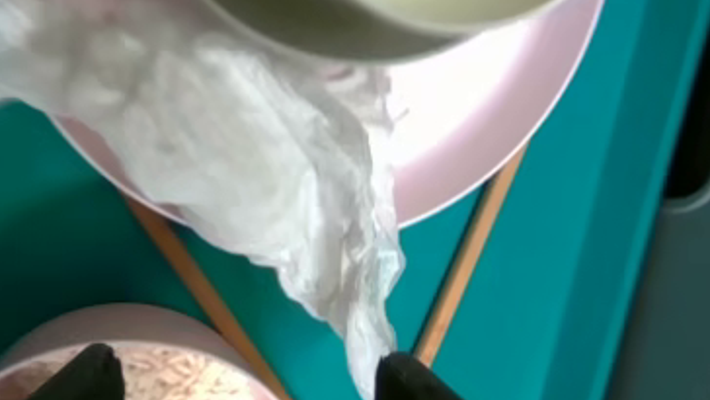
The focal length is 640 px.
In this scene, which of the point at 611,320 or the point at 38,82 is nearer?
the point at 38,82

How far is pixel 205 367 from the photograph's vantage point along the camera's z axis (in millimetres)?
217

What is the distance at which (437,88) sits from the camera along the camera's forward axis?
0.219m

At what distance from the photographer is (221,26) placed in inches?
6.38

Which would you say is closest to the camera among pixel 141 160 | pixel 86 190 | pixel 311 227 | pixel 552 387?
pixel 141 160

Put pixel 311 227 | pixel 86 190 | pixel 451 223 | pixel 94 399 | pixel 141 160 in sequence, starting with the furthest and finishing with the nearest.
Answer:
pixel 451 223 > pixel 86 190 > pixel 311 227 > pixel 141 160 > pixel 94 399

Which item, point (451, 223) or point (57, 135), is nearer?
point (57, 135)

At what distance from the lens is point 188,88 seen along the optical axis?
0.150 m

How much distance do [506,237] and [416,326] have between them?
1.89 inches

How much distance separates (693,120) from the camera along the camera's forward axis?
0.243 m

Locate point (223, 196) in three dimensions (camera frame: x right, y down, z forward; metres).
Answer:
(-0.033, -0.001, 0.156)

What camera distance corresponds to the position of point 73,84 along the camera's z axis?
0.141m

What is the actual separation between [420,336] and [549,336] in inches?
2.20

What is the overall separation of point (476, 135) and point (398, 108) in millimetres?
28

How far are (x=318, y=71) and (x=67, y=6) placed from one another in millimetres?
74

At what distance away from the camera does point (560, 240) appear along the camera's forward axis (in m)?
0.261

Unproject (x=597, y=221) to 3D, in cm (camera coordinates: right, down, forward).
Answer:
(9.1, 0.8, 26.1)

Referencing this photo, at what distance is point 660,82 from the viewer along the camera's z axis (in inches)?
9.53

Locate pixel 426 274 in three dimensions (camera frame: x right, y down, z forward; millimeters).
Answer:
(25, 27, 246)

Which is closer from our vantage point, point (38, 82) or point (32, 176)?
point (38, 82)

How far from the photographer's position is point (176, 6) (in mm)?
170

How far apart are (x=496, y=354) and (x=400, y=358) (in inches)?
7.30

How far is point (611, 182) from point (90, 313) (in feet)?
0.639
